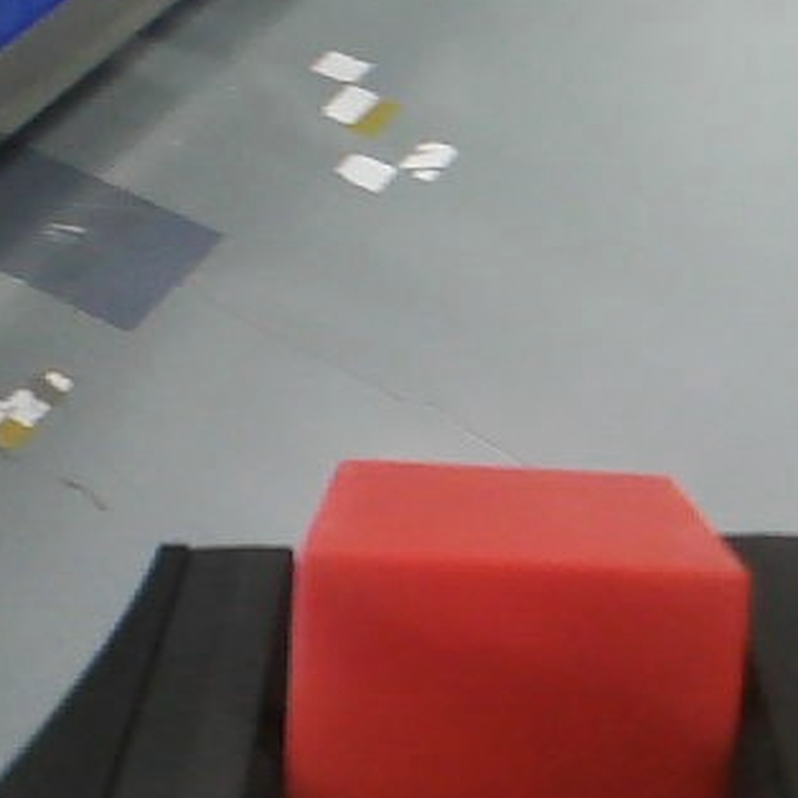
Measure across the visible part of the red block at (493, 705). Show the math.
Physical span ≈ 3.5 cm
Edges: (290, 697), (737, 716)
Apparent span = sqrt((737 - 290)^2 + (716 - 697)^2) = 447 px
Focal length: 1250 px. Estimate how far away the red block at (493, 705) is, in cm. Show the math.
Distance = focal length * physical span / apparent span = 1250 * 3.5 / 447 = 9.8 cm
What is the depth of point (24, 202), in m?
1.853
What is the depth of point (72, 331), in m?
1.636
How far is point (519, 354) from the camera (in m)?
1.281
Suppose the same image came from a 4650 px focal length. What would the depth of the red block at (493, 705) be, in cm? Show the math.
Distance = focal length * physical span / apparent span = 4650 * 3.5 / 447 = 36.4 cm
